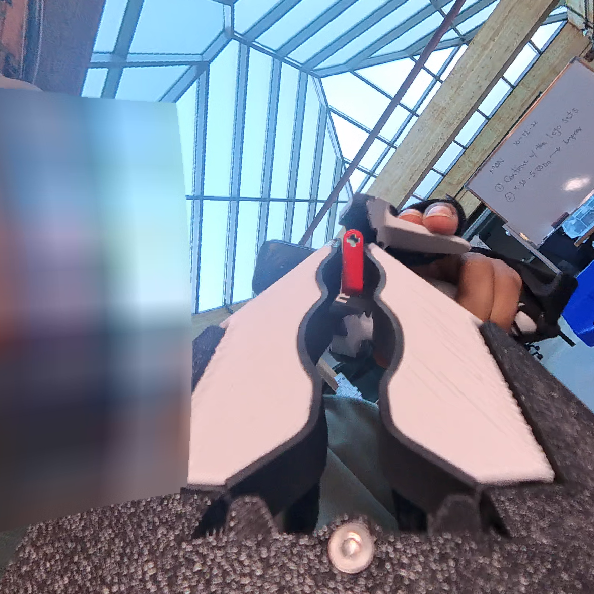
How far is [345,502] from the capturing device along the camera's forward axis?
38.9 cm

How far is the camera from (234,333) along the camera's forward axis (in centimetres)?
9.7

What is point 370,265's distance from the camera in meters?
0.122

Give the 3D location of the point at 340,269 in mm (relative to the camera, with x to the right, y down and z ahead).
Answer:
(16, -9, 130)

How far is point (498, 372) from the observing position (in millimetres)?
78

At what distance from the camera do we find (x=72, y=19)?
6.547 ft

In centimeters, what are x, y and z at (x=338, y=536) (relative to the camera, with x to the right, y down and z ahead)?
(0.6, 3.2, 5.4)

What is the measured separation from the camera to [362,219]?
0.160m

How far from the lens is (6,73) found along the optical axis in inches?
83.06

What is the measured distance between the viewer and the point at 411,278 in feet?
0.357

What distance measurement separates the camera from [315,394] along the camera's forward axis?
78 mm

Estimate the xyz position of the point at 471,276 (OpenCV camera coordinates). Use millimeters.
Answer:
(101, -12, 216)
